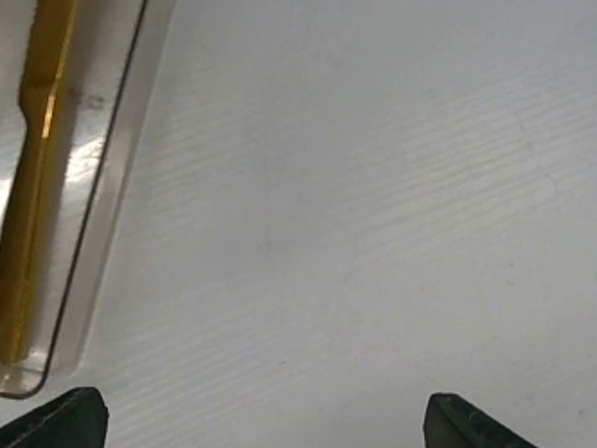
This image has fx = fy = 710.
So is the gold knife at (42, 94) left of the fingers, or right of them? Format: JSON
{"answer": "left"}
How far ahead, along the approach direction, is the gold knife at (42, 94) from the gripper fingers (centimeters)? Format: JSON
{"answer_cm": 15.9}
